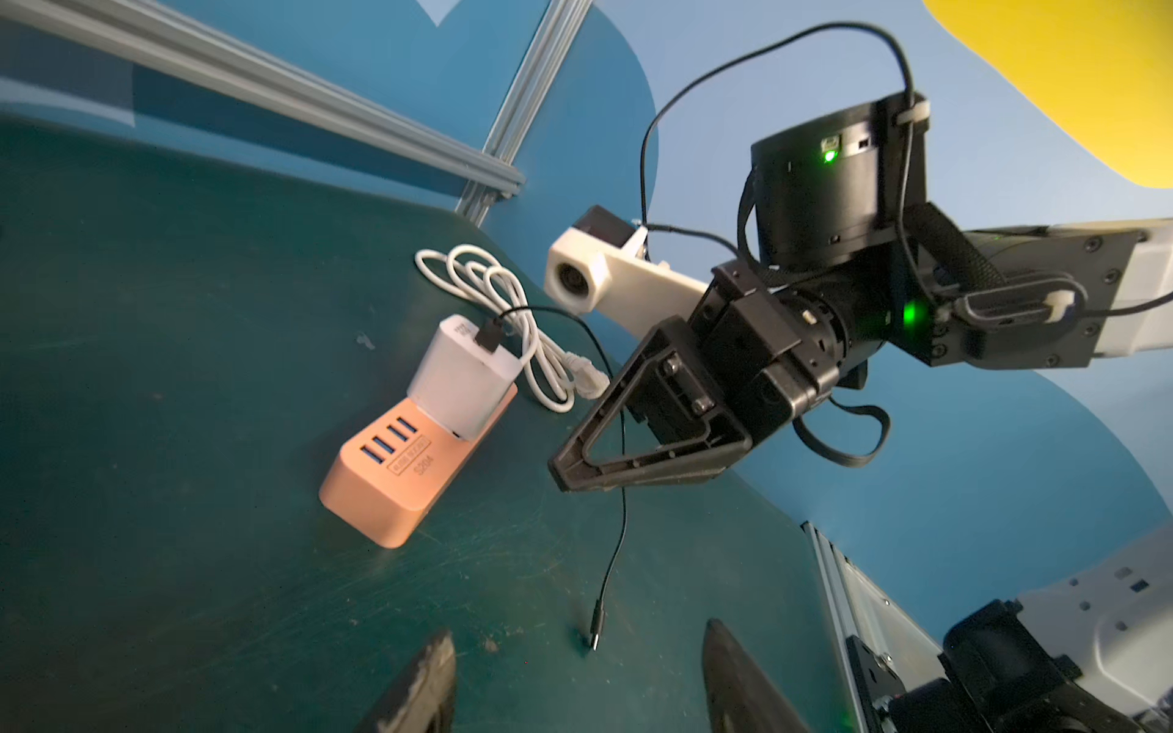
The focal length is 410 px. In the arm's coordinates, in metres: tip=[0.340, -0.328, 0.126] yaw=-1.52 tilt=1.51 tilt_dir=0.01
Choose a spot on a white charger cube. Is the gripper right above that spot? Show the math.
White charger cube: pixel (462, 380)
Where the gripper would land: below the image
Offset right in the image: about -0.043 m
Offset up in the image: about 0.143 m
Image right, in the arm's axes = (cos(yaw), sin(yaw)) = (cos(-1.52), sin(-1.52)) = (0.051, -0.999)
Image up, in the arm's axes = (-sin(yaw), cos(yaw)) = (0.999, 0.051)
Move = offset right * image right + offset up * image up = -0.043 * (0.051, -0.999) + 0.143 * (0.999, 0.051) = (0.141, 0.050) m
Target = tip + move = (0.340, -0.328) + (0.141, 0.050) = (0.481, -0.278) m
Length of the move = sqrt(0.141^2 + 0.050^2) = 0.150 m
Lined up (within 0.02 m)? 0.150 >= 0.02, so no
